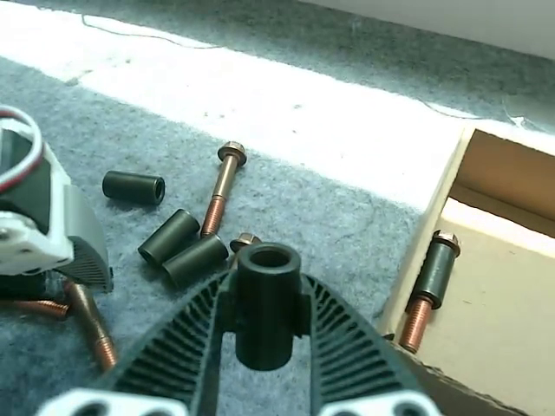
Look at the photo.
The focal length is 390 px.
Quick one: the surface at [9, 29] nearer the lens than the surface at [73, 319]? Reply YES or NO.
NO
What's the z-distance of the surface at [304, 105] from the camera?
Roughly 12.9 inches
how far away is the surface at [315, 33] from the camera in this shot
Roughly 15.7 inches
Tell me the distance from the viewpoint to the surface at [288, 13].
Roughly 16.6 inches
How far is the surface at [140, 368] from me, looking through this camera?
Roughly 3.2 inches
Camera distance of the surface at [88, 348]?
Roughly 7.8 inches
If you stretched a string from the surface at [73, 319] straight to the surface at [315, 33], how long would it be?
Roughly 13.2 inches
how far is it the surface at [304, 105] to the surface at [140, 368]
Roughly 10.9 inches
